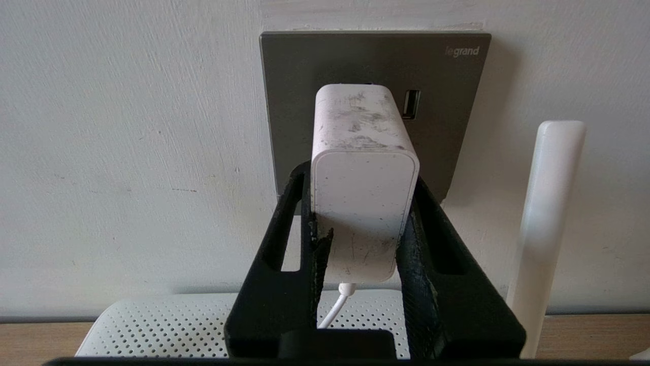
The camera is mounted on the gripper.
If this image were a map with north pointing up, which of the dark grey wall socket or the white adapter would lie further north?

the dark grey wall socket

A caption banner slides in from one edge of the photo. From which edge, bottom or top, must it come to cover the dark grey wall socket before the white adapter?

top

